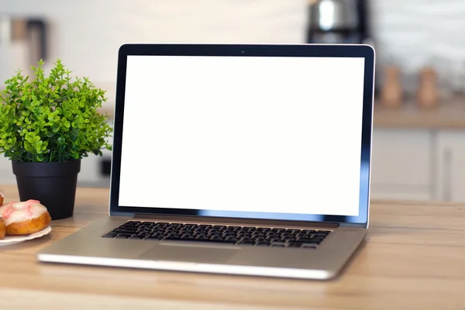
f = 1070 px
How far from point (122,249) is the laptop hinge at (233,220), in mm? Approx. 218 mm
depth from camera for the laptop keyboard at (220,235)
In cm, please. Approx. 134 cm
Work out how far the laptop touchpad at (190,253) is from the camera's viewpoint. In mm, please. Approx. 1268 mm
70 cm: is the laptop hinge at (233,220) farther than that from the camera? Yes
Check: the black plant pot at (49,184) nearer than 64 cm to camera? No
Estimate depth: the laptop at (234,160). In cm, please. Approx. 146 cm
